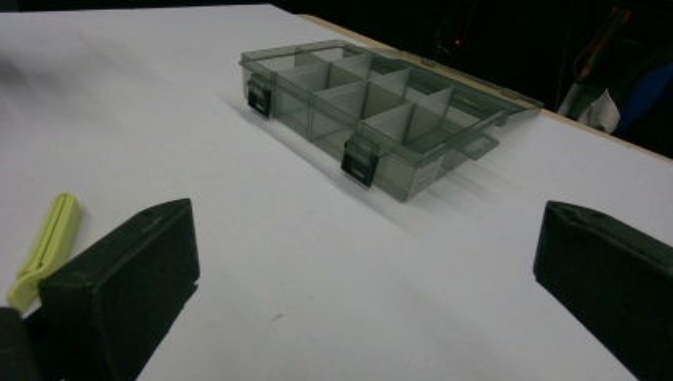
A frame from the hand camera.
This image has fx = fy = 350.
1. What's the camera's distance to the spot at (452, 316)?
Approximately 17.4cm.
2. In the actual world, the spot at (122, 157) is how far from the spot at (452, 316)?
About 23.0cm apart.
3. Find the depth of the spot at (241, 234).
19.7cm, roughly.
